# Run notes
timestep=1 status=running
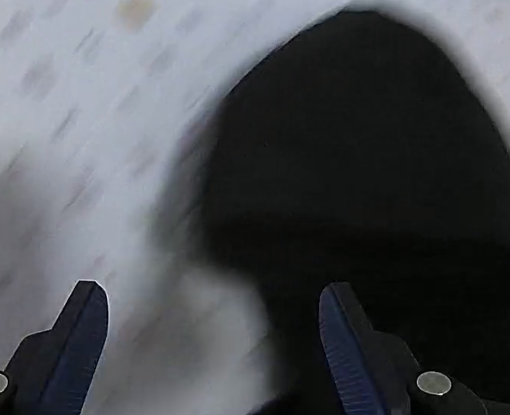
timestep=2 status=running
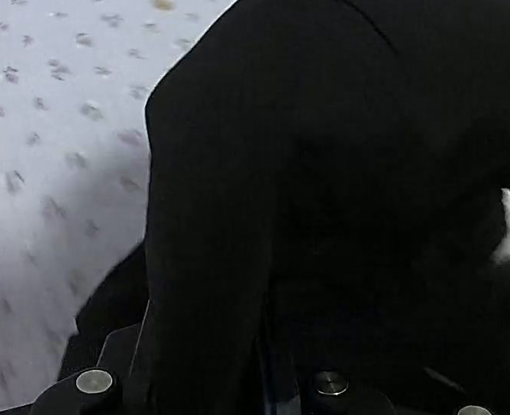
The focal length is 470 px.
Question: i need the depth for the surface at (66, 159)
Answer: 0.263 m

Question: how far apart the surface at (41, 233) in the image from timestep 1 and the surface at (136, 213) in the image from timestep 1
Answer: 0.041 m

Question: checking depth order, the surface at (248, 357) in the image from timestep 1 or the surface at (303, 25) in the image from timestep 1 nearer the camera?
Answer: the surface at (248, 357) in the image from timestep 1

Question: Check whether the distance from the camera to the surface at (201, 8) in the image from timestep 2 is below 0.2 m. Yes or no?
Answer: no

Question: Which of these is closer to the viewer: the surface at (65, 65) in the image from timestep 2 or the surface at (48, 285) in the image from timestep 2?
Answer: the surface at (48, 285) in the image from timestep 2

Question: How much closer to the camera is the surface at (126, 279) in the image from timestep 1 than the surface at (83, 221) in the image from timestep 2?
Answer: 0.069 m

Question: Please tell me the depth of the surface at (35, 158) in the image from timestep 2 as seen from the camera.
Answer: 0.255 m

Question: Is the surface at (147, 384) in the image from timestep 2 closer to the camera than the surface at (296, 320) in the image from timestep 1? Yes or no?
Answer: yes

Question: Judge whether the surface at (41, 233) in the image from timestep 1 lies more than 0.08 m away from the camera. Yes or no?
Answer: yes

